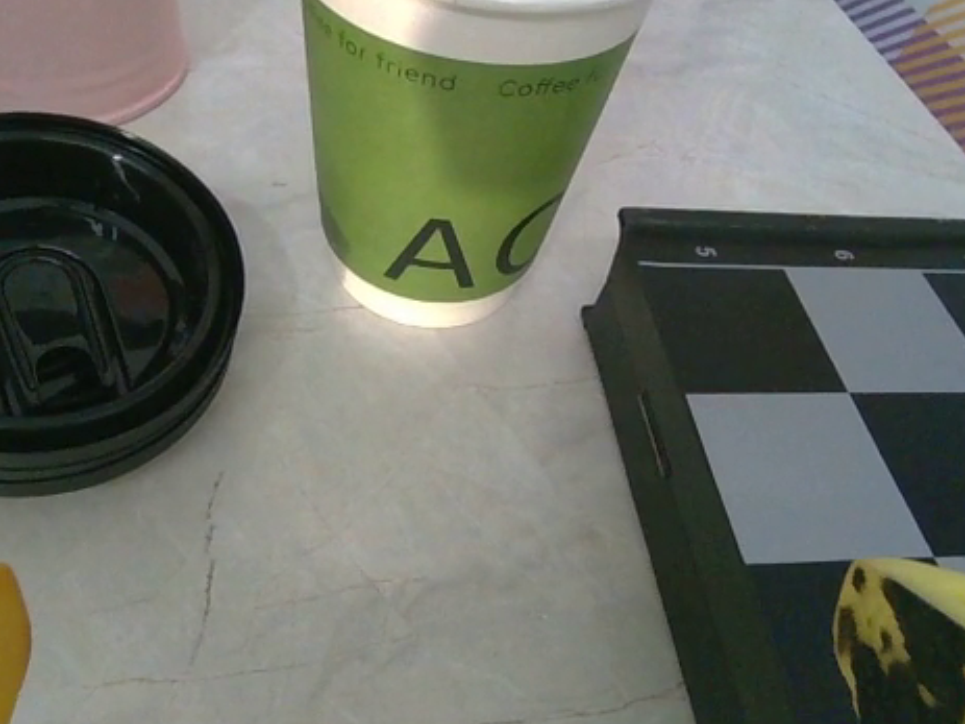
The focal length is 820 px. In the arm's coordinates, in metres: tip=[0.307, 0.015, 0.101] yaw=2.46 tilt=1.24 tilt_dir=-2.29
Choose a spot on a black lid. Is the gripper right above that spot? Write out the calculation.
Black lid: pixel (19, 282)
Going straight down, the gripper lands: below the picture
Error right in the picture ≈ -0.093 m
Error up in the picture ≈ 0.100 m
Picture right, in the arm's axes = (cos(yaw), sin(yaw)) = (cos(2.46), sin(2.46)) = (-0.777, 0.630)
Picture up, in the arm's axes = (-sin(yaw), cos(yaw)) = (-0.630, -0.777)
Move = error right * picture right + error up * picture up = -0.093 * (-0.777, 0.630) + 0.100 * (-0.630, -0.777) = (0.009, -0.136) m
New position = tip + move = (0.307, 0.015) + (0.009, -0.136) = (0.316, -0.121) m
Distance to move = sqrt(0.009^2 + (-0.136)^2) = 0.136 m
Lined up (within 0.02 m)? 0.136 >= 0.02, so no
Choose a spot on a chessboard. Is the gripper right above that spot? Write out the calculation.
Chessboard: pixel (838, 391)
Going straight down, the gripper lands: below the picture
Error right in the picture ≈ 0.100 m
Error up in the picture ≈ 0.076 m
Picture right, in the arm's axes = (cos(yaw), sin(yaw)) = (cos(2.46), sin(2.46)) = (-0.777, 0.630)
Picture up, in the arm's axes = (-sin(yaw), cos(yaw)) = (-0.630, -0.777)
Move = error right * picture right + error up * picture up = 0.100 * (-0.777, 0.630) + 0.076 * (-0.630, -0.777) = (-0.126, 0.004) m
New position = tip + move = (0.307, 0.015) + (-0.126, 0.004) = (0.181, 0.019) m
Distance to move = sqrt((-0.126)^2 + 0.004^2) = 0.126 m
Lined up (within 0.02 m)? 0.126 >= 0.02, so no
